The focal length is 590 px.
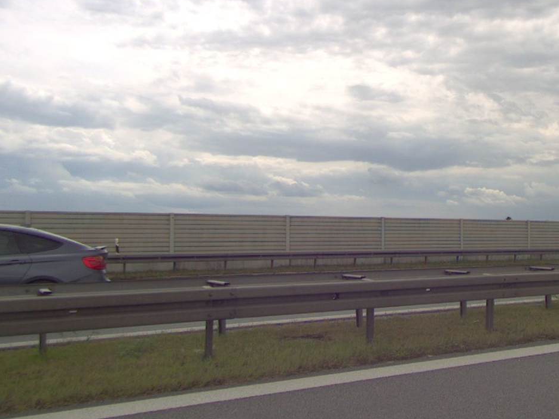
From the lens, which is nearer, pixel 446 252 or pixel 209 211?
pixel 209 211

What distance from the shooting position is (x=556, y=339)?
6.95 metres

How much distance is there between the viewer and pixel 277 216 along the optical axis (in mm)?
25338

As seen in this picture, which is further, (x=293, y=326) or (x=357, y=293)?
(x=293, y=326)

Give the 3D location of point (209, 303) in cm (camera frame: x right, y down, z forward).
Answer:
(-68, 90, 589)

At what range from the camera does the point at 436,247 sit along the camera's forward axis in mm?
27349

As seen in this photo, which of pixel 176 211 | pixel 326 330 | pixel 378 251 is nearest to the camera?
pixel 326 330

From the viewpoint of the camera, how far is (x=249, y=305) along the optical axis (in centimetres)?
599

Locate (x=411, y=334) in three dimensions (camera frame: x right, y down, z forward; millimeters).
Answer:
(1692, 1541, 7433)

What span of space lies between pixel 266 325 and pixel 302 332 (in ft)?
1.88

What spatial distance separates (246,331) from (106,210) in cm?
1583

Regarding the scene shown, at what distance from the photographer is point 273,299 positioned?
6.23m

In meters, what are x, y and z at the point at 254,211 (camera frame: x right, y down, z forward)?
(-1.01, 0.10, 24.92)

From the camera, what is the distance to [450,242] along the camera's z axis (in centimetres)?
2956

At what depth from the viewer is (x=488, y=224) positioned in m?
30.7

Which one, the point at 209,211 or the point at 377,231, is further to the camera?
the point at 377,231

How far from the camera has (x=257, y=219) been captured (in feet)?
81.8

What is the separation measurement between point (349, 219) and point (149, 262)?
59.7ft

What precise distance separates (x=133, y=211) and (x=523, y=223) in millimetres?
21206

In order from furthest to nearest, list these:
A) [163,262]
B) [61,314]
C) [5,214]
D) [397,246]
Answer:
[397,246] → [5,214] → [163,262] → [61,314]

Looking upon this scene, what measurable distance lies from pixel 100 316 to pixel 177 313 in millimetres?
692

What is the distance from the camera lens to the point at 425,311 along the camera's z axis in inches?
364

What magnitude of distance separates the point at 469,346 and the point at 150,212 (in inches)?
706
